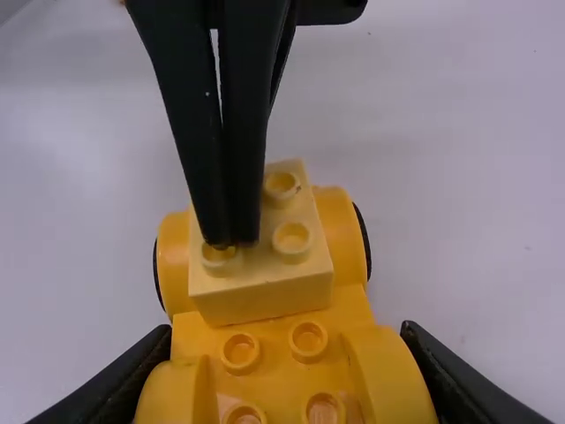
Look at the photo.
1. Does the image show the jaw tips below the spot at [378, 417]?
no
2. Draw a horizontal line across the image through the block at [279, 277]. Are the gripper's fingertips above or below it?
below
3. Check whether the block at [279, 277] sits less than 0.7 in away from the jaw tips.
no
